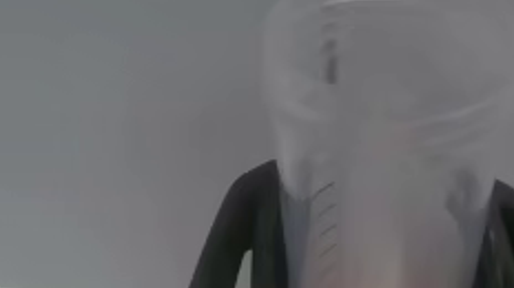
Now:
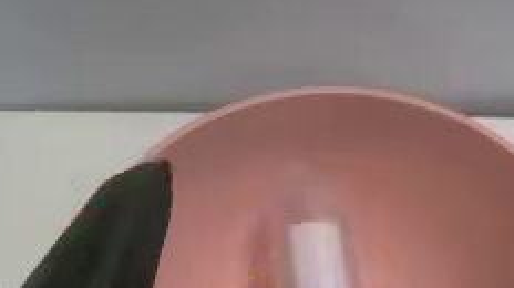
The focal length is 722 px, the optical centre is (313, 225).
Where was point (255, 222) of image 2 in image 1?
out of view
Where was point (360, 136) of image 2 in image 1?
out of view
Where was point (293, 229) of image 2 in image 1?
out of view
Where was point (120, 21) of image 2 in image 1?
out of view
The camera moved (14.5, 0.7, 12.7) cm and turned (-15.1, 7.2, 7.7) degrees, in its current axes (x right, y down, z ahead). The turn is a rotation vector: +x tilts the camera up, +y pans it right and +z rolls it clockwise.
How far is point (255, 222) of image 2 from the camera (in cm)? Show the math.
Same point in image 1: out of view, so can't triangulate
Estimated depth ~ 25.0 cm
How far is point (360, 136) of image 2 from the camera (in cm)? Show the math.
Same point in image 1: out of view, so can't triangulate
Estimated depth ~ 23.9 cm
